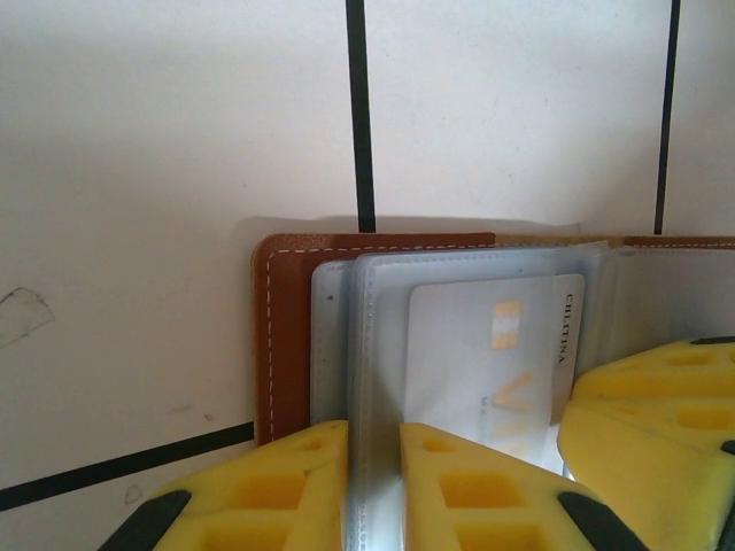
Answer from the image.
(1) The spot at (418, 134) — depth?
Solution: 98 mm
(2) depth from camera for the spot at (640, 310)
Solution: 131 mm
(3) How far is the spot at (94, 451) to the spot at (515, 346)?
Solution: 88 mm
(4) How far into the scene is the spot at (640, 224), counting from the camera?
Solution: 135 mm
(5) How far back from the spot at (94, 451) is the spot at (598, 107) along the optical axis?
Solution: 40 mm
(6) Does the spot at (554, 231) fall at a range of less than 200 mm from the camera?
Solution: Yes
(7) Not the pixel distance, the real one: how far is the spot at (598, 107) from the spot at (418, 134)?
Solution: 57 mm
